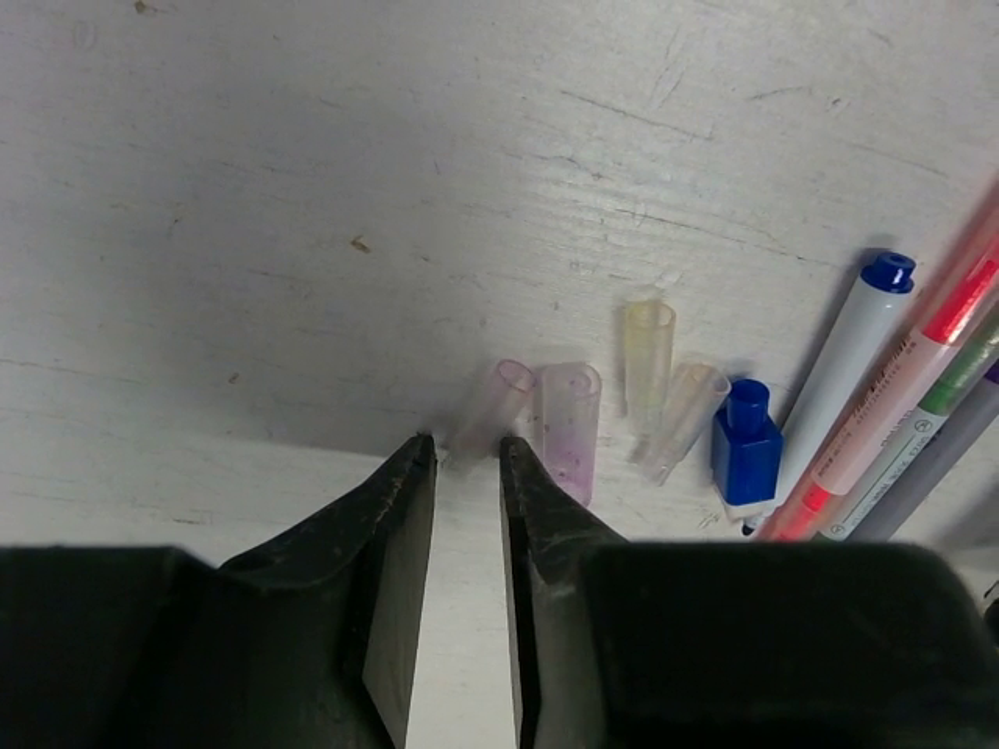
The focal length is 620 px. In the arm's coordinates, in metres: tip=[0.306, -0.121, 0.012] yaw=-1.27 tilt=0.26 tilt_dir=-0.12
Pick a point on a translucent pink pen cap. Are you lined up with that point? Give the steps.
Translucent pink pen cap: at (497, 398)
Spot straight below the gripper: (465, 447)
Gap right in the picture ~ 0.008 m
Gap up in the picture ~ 0.014 m
Picture right, in the arm's axes = (cos(yaw), sin(yaw)) = (cos(-1.27), sin(-1.27)) = (0.296, -0.955)
Picture up, in the arm's axes = (-sin(yaw), cos(yaw)) = (0.955, 0.296)
Move = gap right * picture right + gap up * picture up = 0.008 * (0.296, -0.955) + 0.014 * (0.955, 0.296) = (0.016, -0.003) m
Target = tip + move = (0.306, -0.121) + (0.016, -0.003) = (0.322, -0.124) m
Length of the move = sqrt(0.016**2 + (-0.003)**2) = 0.016 m
Lined up (within 0.02 m)? 0.016 < 0.02, so yes
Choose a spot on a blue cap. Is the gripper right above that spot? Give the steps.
Blue cap: at (746, 443)
Spot straight below the gripper: (465, 447)
Gap right in the picture ~ 0.064 m
Gap up in the picture ~ 0.006 m
Picture right, in the arm's axes = (cos(yaw), sin(yaw)) = (cos(-1.27), sin(-1.27)) = (0.296, -0.955)
Picture up, in the arm's axes = (-sin(yaw), cos(yaw)) = (0.955, 0.296)
Move = gap right * picture right + gap up * picture up = 0.064 * (0.296, -0.955) + 0.006 * (0.955, 0.296) = (0.025, -0.059) m
Target = tip + move = (0.306, -0.121) + (0.025, -0.059) = (0.331, -0.180) m
Length of the move = sqrt(0.025**2 + (-0.059)**2) = 0.064 m
Lined up (within 0.02 m)? 0.064 >= 0.02, so no
